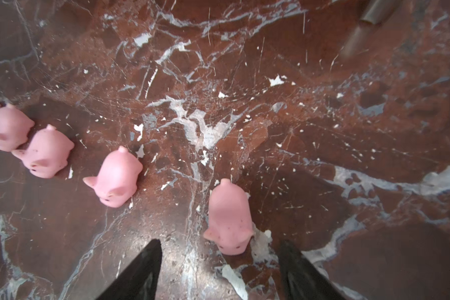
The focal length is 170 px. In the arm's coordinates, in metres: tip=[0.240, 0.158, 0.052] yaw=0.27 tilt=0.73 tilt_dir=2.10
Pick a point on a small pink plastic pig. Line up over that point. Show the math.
Small pink plastic pig: at (230, 231)
Spot straight below the gripper: (222, 238)
Error right in the picture ≈ 0.005 m
Error up in the picture ≈ 0.004 m
Picture right, in the arm's axes = (cos(yaw), sin(yaw)) = (cos(0.27), sin(0.27)) = (0.964, 0.267)
Picture up, in the arm's axes = (-sin(yaw), cos(yaw)) = (-0.267, 0.964)
Move = error right · picture right + error up · picture up = 0.005 · (0.964, 0.267) + 0.004 · (-0.267, 0.964) = (0.004, 0.005) m
Target = tip + move = (0.240, 0.158) + (0.004, 0.005) = (0.244, 0.163) m
Distance to move = √(0.004² + 0.005²) = 0.006 m
Lined up before moving (within 0.02 m)? 0.006 < 0.02, so yes
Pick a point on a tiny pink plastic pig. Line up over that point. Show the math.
Tiny pink plastic pig: at (45, 156)
Spot straight below the gripper: (222, 238)
Error right in the picture ≈ -0.172 m
Error up in the picture ≈ 0.061 m
Picture right, in the arm's axes = (cos(yaw), sin(yaw)) = (cos(0.27), sin(0.27)) = (0.964, 0.267)
Picture up, in the arm's axes = (-sin(yaw), cos(yaw)) = (-0.267, 0.964)
Move = error right · picture right + error up · picture up = -0.172 · (0.964, 0.267) + 0.061 · (-0.267, 0.964) = (-0.182, 0.013) m
Target = tip + move = (0.240, 0.158) + (-0.182, 0.013) = (0.058, 0.171) m
Distance to move = √((-0.182)² + 0.013²) = 0.182 m
Lined up before moving (within 0.02 m)? 0.182 ≥ 0.02, so no
